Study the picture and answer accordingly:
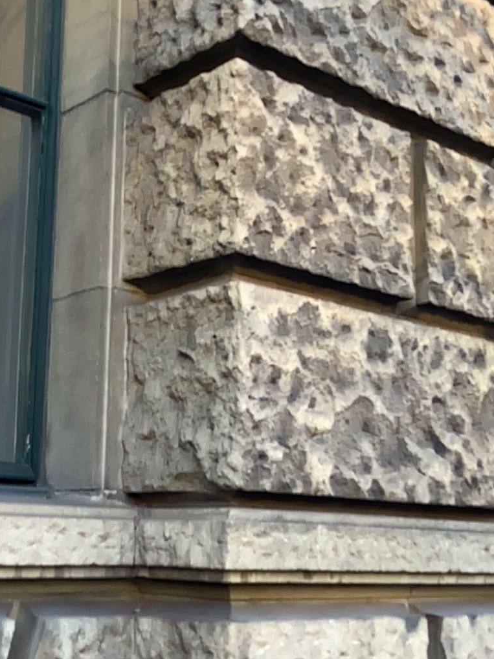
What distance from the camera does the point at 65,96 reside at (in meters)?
2.64

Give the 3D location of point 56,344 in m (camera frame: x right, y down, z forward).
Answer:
(-0.47, 0.04, 2.51)

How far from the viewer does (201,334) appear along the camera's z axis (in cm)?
228

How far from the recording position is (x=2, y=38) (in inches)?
147

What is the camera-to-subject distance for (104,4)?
260 centimetres

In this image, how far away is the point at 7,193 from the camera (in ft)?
11.0

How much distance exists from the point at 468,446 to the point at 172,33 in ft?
4.18

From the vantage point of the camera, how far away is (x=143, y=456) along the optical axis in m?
2.29

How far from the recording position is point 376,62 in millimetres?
2666

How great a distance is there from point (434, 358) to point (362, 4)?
0.93 meters

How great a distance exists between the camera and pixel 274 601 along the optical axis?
2.31 meters

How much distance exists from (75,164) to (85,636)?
1158 millimetres

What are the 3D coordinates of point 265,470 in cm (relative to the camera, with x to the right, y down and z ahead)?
(4, 30, 222)

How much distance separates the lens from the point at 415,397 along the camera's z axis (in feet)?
8.44

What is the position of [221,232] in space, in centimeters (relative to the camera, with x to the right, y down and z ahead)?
(-6, -21, 227)

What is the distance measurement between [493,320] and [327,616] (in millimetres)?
987
